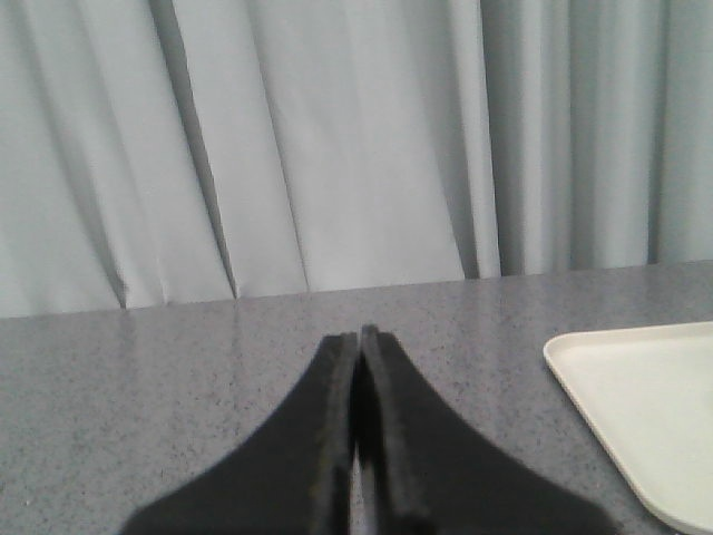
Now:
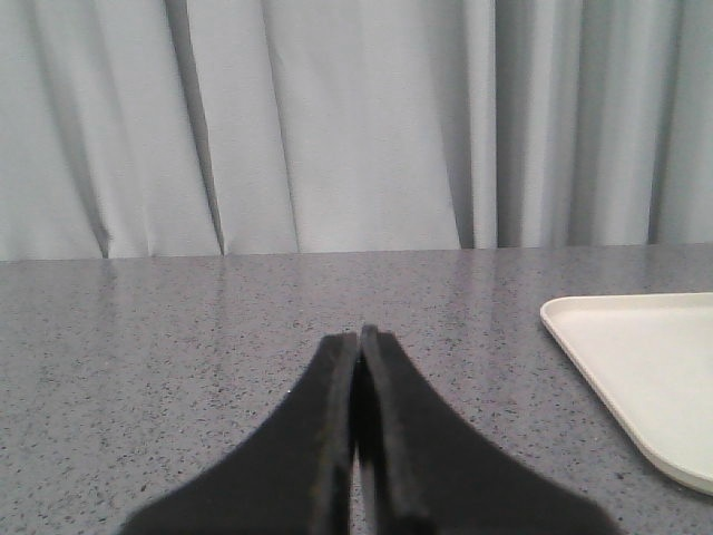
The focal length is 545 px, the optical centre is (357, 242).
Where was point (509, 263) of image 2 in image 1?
[513, 294]
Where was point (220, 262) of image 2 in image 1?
[233, 307]
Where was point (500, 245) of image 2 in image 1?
[504, 274]
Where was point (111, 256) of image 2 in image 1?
[129, 307]
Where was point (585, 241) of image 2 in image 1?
[587, 264]
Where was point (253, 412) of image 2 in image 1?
hidden
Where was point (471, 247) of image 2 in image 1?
[476, 278]
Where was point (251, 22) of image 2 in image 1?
[250, 78]
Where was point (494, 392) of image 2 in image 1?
[501, 440]
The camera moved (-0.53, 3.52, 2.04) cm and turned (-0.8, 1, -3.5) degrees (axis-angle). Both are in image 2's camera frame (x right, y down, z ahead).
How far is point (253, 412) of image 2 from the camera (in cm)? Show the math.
Match in image 1: hidden, so can't triangulate
Depth by eye ≈ 32.1 cm
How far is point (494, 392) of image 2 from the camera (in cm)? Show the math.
Match in image 1: (501, 440)
Lens distortion: small
Without the rotation = (501, 440) rotated by (0.8, -1, 3.5) degrees = (478, 439)
Parallax in y = 439 − 392 = 47 px
Pixels from centre = 439 − 242 = 197 px
Depth = (focal length × move down − pixels from centre × move ahead) / parallax = (545 × 3.52 − 197 × 2.04) / 47 = (1918.4 − 401.88) / 47 = 1516.52 / 47 = 32.3 cm
